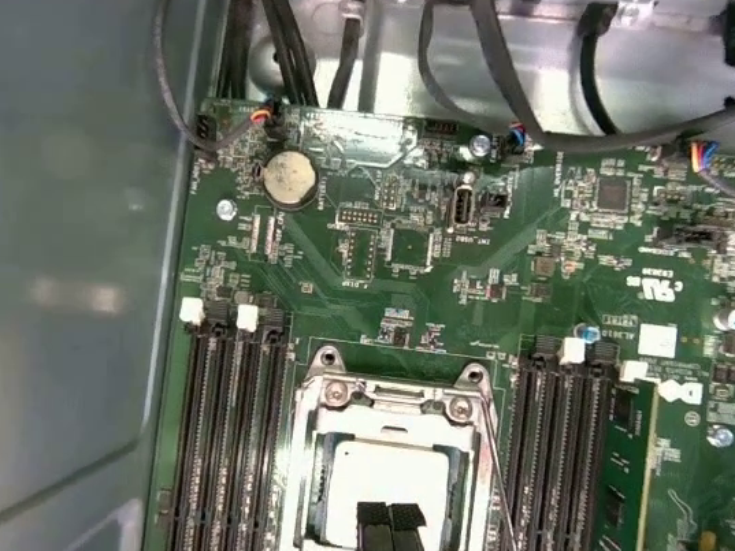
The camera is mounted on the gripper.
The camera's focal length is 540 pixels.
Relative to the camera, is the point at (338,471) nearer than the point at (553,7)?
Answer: yep
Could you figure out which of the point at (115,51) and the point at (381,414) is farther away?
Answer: Looking at the point at (115,51) and the point at (381,414), the one further back is the point at (381,414).
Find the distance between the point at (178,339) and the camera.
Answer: Along the camera's viewing axis, the point at (178,339) is 0.205 meters out.
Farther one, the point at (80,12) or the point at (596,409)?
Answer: Checking the point at (80,12) against the point at (596,409), the farther from the camera turns out to be the point at (596,409).
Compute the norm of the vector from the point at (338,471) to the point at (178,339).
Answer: The distance of the point at (338,471) from the point at (178,339) is about 0.079 meters.
